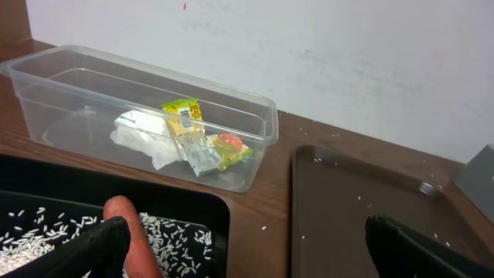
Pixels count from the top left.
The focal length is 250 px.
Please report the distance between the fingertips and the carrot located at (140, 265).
0.158m.
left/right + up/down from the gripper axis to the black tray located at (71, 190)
0.183m left, 0.088m down.
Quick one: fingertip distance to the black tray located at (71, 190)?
0.245m.
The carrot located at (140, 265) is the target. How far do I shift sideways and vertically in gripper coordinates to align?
0.089m left, 0.112m down.
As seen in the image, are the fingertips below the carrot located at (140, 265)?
No.
